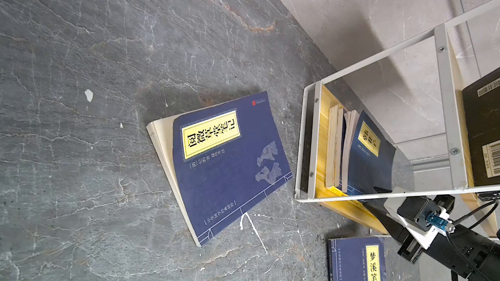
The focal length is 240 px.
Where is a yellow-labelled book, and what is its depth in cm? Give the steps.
Position in the image: (227, 163)
Edges: (205, 107), (248, 211)
Size in pixels = √((248 - 205)² + (211 - 107)²) = 113 px
Actual size ≈ 13.1 cm
Depth = focal length × actual size / size in pixels = 240 × 13.1 / 113 = 27.8 cm
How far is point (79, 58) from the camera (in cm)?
21.3
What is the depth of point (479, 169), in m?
0.279
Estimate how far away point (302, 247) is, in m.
0.385
